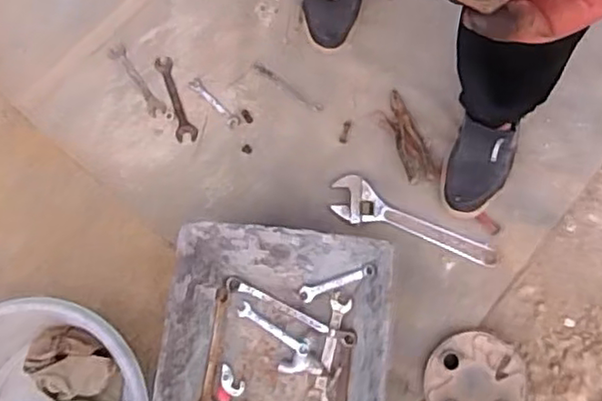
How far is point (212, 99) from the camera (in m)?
1.077
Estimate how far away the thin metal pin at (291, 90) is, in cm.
109.5
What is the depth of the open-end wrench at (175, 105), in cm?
109.2
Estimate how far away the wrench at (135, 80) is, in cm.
110.2
